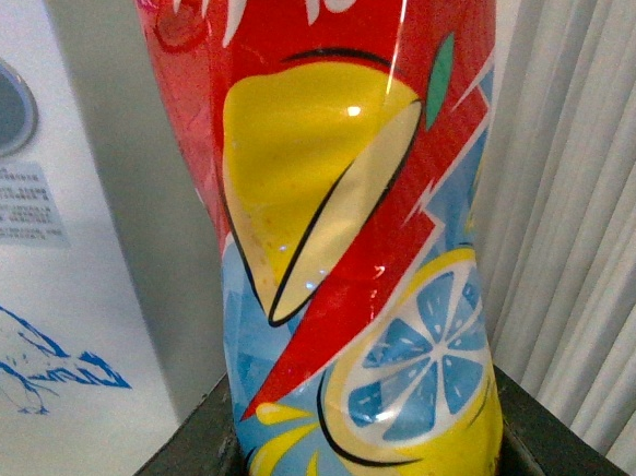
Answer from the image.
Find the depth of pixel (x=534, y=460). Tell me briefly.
Close to 2.4 inches.
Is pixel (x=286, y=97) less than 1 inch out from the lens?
no
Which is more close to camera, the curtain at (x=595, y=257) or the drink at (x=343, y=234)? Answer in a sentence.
The drink is nearer.
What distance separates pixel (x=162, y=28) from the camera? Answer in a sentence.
Its depth is about 2.7 inches.
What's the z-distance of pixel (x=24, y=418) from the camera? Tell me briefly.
17.8 inches or so.
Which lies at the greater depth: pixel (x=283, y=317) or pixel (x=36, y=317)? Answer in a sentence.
My answer is pixel (x=36, y=317).
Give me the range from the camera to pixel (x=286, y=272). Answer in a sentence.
It's 2.5 inches away.
